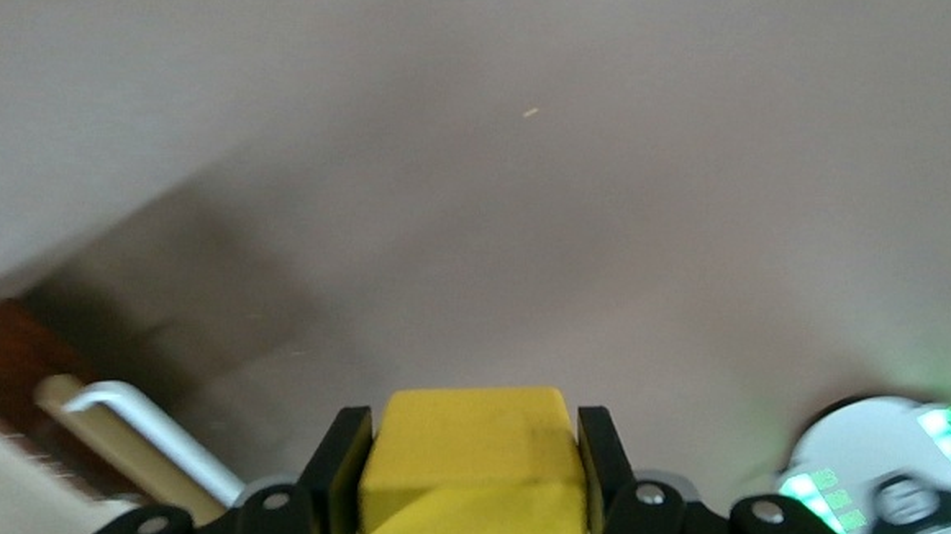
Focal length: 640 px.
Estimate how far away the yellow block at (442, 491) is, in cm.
13.1
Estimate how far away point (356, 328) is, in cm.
59.4
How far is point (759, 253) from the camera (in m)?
0.585
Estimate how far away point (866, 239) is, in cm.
58.7
